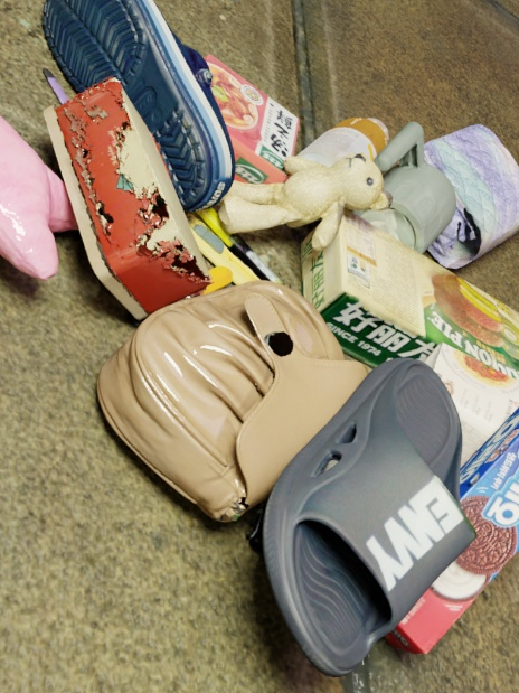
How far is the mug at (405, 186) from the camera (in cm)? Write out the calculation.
Edges: (422, 127), (357, 214)
Actual size across the line of sight ~ 10.7 cm
Size in pixels = sqrt((422 - 357)**2 + (214 - 127)**2) = 109 px
Focal length ~ 1030 px
Depth = focal length * actual size / size in pixels = 1030 * 10.7 / 109 = 101.1 cm
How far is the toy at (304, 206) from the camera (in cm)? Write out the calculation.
Edges: (219, 206), (390, 200)
Actual size across the line of sight ~ 14.7 cm
Size in pixels = sqrt((390 - 219)**2 + (206 - 200)**2) = 171 px
Depth = focal length * actual size / size in pixels = 1030 * 14.7 / 171 = 88.5 cm
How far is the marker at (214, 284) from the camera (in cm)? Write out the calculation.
Edges: (140, 316), (232, 278)
Actual size across the line of sight ~ 7.8 cm
Size in pixels = sqrt((232 - 140)**2 + (316 - 278)**2) = 100 px
Depth = focal length * actual size / size in pixels = 1030 * 7.8 / 100 = 80.3 cm
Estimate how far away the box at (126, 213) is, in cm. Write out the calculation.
Edges: (77, 94), (166, 306)
Actual size across the line of sight ~ 16.8 cm
Size in pixels = sqrt((166 - 77)**2 + (306 - 94)**2) = 230 px
Depth = focal length * actual size / size in pixels = 1030 * 16.8 / 230 = 75.2 cm
